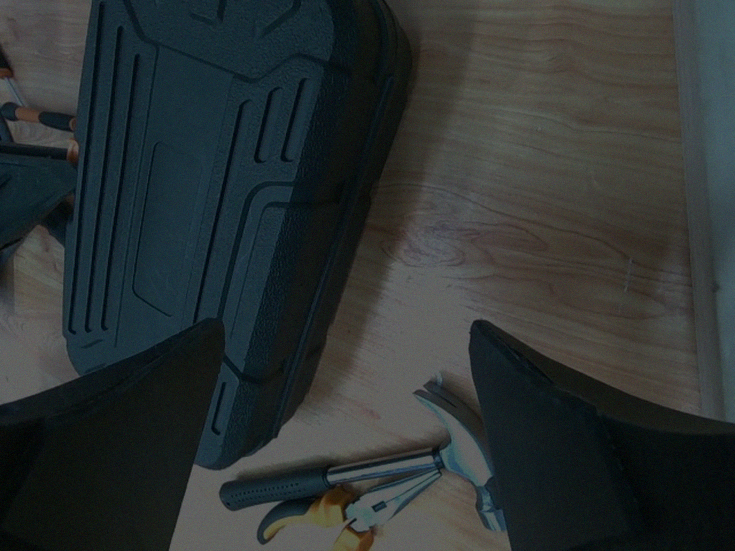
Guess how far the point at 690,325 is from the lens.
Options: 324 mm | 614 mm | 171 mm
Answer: 171 mm
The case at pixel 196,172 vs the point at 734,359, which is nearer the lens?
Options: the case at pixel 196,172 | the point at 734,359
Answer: the point at 734,359
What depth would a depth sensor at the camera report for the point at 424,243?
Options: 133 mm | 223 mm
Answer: 223 mm
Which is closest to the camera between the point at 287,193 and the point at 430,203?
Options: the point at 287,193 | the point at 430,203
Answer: the point at 287,193
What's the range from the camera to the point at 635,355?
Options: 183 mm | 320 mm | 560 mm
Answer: 183 mm
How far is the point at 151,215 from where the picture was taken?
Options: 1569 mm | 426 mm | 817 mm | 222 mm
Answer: 222 mm
